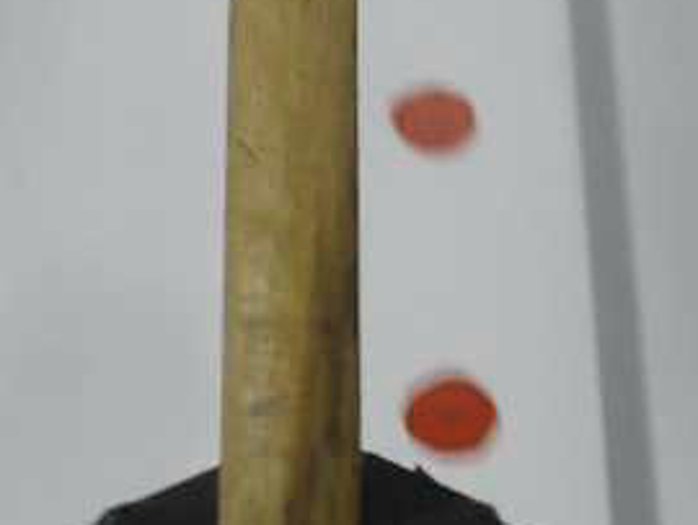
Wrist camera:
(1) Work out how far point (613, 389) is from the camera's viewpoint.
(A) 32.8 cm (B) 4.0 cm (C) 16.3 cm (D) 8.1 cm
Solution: (A)
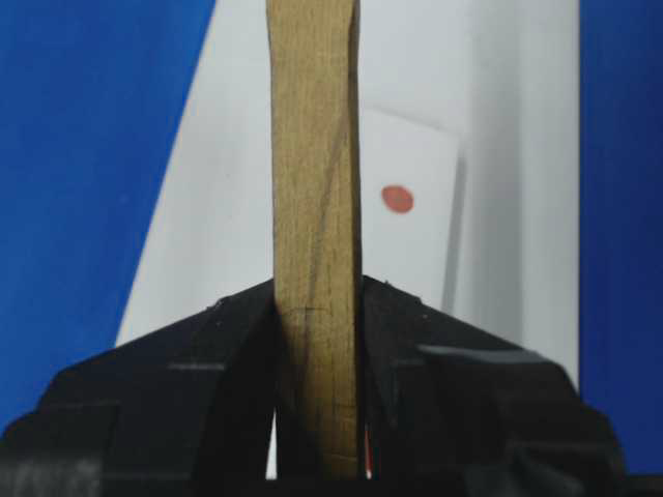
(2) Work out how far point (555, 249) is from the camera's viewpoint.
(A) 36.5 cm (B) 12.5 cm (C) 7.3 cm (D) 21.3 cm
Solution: (A)
